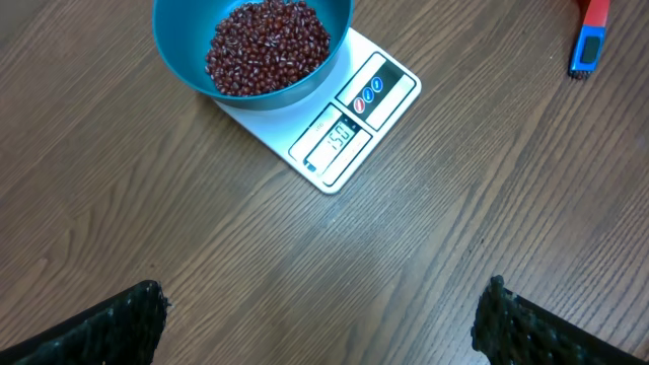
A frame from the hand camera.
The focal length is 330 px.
> Operator question: is the blue bowl seen at (186, 18) on the right of the gripper?
a. No
b. Yes
a
> How far in the gripper's pointing direction does the blue bowl seen at (186, 18) lie beyond the fingertips?
a. 14.5 cm
b. 26.4 cm
b
> Would you say the scale seen at (322, 133) is less than 10 cm from the gripper's fingertips?
a. No
b. Yes
a
